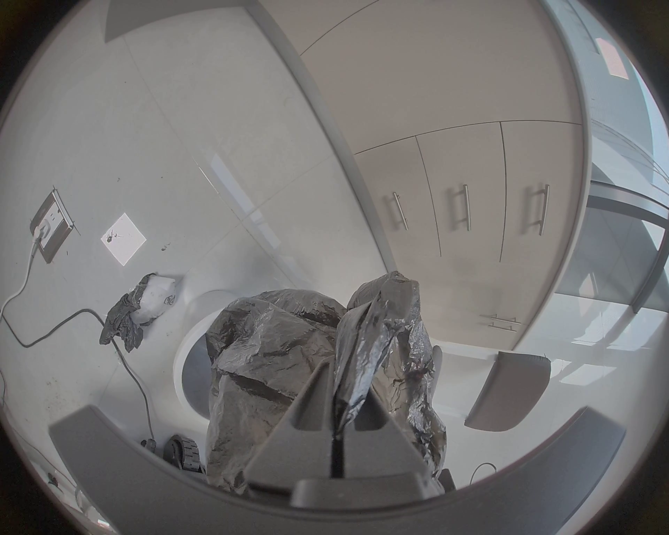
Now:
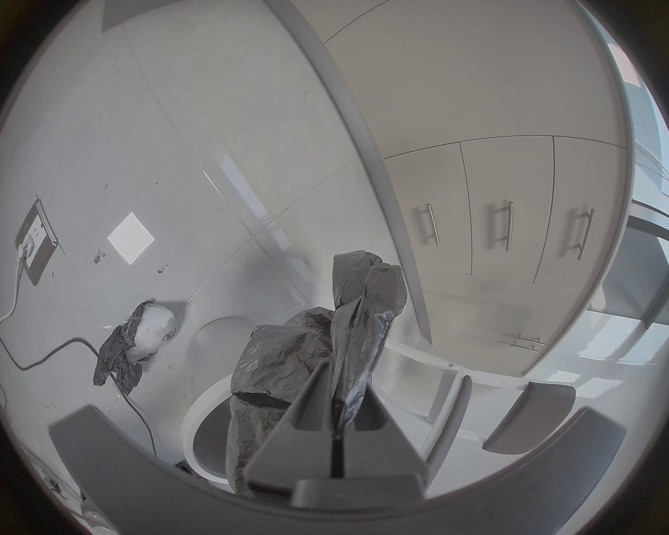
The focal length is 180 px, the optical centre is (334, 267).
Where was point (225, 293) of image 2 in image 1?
[217, 268]
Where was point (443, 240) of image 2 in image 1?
[411, 225]
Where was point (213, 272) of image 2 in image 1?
[207, 251]
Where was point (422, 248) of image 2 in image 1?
[394, 234]
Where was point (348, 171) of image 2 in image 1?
[324, 166]
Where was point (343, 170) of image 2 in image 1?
[319, 166]
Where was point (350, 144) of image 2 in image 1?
[326, 142]
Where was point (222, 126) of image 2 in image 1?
[215, 131]
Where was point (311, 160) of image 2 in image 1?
[290, 157]
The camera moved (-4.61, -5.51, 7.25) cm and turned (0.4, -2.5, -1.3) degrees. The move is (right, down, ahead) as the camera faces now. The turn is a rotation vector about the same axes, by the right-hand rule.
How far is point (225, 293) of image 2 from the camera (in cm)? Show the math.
In image 1: (217, 268)
Lens distortion: too large to triangulate
Estimated depth ≈ 34.7 cm
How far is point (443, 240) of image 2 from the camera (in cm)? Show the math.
In image 1: (411, 225)
Lens distortion: too large to triangulate
Estimated depth ≈ 54.5 cm
